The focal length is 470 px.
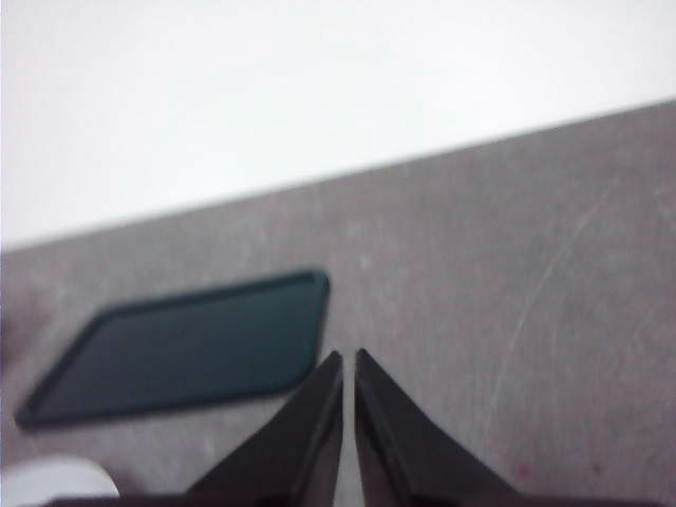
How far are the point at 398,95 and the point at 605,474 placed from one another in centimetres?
56.2

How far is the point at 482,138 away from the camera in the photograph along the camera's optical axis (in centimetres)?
71.3

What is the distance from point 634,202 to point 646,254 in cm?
9.6

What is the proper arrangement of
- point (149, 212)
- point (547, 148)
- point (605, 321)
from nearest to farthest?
point (605, 321) → point (547, 148) → point (149, 212)

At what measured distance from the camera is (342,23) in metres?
0.647

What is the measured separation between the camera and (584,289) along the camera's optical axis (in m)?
0.374

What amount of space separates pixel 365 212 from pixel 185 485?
1.230ft

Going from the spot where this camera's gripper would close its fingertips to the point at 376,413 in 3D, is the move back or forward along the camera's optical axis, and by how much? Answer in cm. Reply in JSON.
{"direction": "back", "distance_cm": 3.4}

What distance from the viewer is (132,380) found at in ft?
1.341

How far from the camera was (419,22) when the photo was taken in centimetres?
64.1

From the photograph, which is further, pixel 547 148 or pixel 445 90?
pixel 445 90

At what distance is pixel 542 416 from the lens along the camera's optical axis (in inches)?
11.23

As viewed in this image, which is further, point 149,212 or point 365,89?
point 149,212

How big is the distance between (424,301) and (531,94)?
16.75 inches

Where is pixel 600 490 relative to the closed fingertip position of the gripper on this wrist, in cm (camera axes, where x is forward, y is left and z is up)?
(11.7, -12.7, -9.1)

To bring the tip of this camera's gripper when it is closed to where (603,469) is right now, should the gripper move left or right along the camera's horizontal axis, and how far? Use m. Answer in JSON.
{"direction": "right", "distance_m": 0.133}

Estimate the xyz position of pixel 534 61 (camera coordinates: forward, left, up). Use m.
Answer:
(0.658, -0.259, 0.262)

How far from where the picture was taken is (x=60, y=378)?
1.439ft

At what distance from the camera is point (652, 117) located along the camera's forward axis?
0.635 metres

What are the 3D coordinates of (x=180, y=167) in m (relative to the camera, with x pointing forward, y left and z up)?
(0.758, 0.264, 0.135)

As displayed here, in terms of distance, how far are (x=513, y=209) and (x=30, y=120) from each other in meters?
0.718

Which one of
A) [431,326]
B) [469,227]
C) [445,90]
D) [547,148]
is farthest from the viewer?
[445,90]

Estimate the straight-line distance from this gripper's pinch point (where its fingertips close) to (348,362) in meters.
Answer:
0.250

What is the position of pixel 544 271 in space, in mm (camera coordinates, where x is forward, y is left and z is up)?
(405, -168, -17)

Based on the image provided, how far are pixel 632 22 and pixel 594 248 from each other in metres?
0.399

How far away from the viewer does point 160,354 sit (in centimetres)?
43.4
